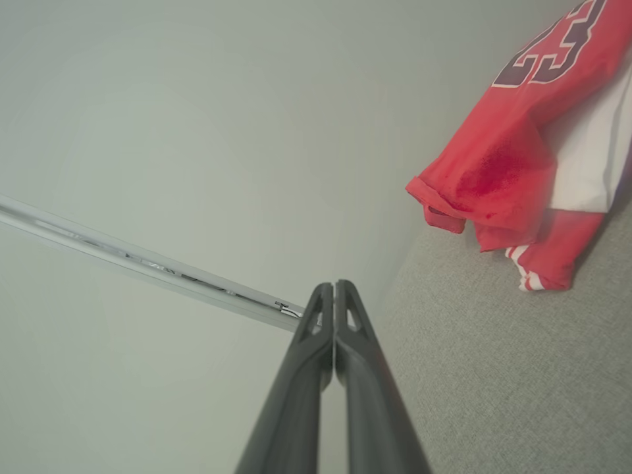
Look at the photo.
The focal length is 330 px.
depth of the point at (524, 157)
224 millimeters.

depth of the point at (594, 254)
189 millimeters.

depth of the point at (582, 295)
183 millimeters.

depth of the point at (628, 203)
185 millimeters.

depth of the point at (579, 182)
201 millimeters.

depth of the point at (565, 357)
177 millimeters.

